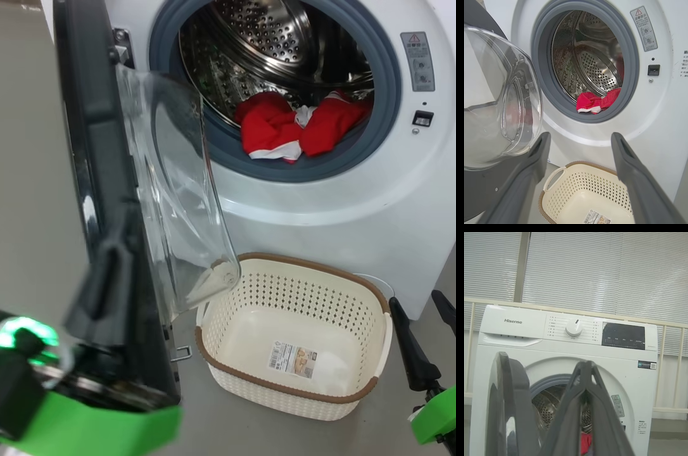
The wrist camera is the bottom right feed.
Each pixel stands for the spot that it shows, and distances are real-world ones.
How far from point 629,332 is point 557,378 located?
28.3cm

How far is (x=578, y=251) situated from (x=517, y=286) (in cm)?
59.5

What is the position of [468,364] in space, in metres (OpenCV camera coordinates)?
(-0.823, 0.162, 1.199)

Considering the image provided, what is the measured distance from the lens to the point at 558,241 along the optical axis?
126.0cm

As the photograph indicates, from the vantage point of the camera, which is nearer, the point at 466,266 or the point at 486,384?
the point at 486,384

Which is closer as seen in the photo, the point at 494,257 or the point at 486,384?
the point at 486,384

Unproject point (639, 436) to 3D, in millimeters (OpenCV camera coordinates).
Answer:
(213, 309, 491)

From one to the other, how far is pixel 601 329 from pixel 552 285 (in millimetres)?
936

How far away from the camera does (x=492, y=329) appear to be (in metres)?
0.493

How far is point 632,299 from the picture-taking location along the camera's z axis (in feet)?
4.231

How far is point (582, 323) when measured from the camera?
494 millimetres

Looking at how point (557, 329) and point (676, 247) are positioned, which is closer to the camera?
point (557, 329)

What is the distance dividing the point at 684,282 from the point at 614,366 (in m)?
1.359

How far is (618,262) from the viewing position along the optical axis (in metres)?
1.278

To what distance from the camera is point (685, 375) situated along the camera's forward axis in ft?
4.373

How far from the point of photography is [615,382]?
49.9 centimetres

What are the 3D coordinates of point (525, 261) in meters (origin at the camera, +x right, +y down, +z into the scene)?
(-0.414, -0.680, 1.246)

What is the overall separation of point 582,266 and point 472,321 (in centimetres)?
96.7

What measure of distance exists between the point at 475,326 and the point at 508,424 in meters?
1.275

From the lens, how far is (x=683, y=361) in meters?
1.328

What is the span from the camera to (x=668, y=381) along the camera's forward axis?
1.332 meters
